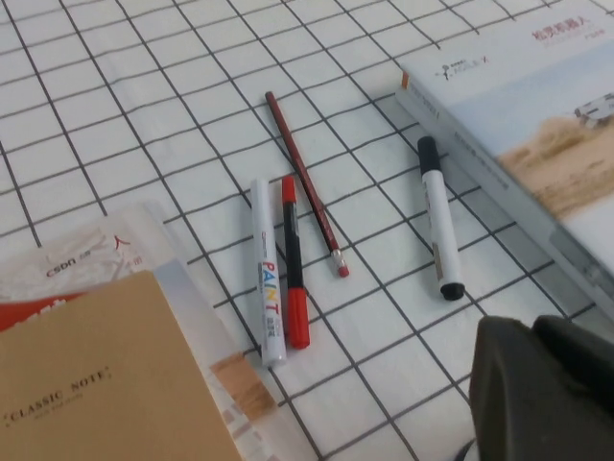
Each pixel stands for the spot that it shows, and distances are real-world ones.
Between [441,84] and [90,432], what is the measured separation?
35.0 cm

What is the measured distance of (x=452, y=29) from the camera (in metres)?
0.560

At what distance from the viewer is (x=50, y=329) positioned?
32.8 centimetres

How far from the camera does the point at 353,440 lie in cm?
33.5

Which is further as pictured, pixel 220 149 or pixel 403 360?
pixel 220 149

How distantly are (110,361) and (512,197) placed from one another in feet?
0.955

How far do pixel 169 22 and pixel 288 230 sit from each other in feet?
0.871

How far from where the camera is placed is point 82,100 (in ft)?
1.578

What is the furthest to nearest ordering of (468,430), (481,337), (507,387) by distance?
1. (468,430)
2. (481,337)
3. (507,387)

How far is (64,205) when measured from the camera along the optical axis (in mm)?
419

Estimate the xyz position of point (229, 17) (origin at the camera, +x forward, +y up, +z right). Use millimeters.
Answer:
(553, 209, -68)

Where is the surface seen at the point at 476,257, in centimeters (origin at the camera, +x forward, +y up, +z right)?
(41.0, -1.3, 12.3)

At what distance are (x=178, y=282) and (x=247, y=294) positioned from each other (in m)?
0.046

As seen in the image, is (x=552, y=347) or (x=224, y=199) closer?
(x=552, y=347)

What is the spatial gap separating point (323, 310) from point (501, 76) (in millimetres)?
246

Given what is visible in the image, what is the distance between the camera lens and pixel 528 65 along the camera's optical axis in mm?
480

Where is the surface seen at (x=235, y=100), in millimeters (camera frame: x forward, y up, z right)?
(491, 117, -56)

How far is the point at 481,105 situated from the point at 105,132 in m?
0.294

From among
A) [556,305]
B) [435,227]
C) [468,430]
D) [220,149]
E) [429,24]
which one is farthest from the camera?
[429,24]

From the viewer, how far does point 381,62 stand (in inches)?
20.73

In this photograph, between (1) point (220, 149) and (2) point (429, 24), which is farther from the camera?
(2) point (429, 24)

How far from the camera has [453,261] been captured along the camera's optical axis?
402 millimetres

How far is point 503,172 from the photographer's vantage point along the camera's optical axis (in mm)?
419
